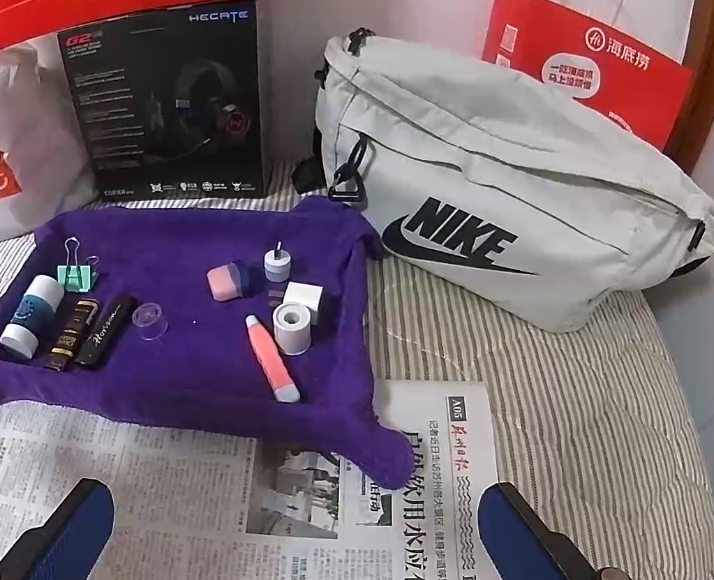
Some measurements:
[request] Estimate the camera's range to the pink tube at (273, 357). Tell me briefly.
[reply] Depth: 31 cm.
[request] What's the camera depth reading for the black headset box at (170, 100)? Tell me briefly.
[reply] About 39 cm from the camera.
[request] From where this photo was taken, how far away is the Nike bag at (510, 178)? Tell me briefly.
[reply] Depth: 34 cm.
[request] Roughly how far is the brown box at (70, 331) from the green binder clip at (76, 271) in the actual scene? Tell me briefly.
[reply] Around 7 cm.
[request] Quick one: depth of the black case at (107, 329)? Tell me briefly.
[reply] Close to 32 cm.
[request] How far away does the brown box at (70, 331) sit from the point where this was shot? Tell me briefly.
[reply] Estimated at 31 cm.
[request] What's the as-the-crow-flies distance from the white-and-blue bottle at (30, 315) to the pink eraser at (227, 280)? Tell me briefly.
[reply] Straight line: 18 cm.
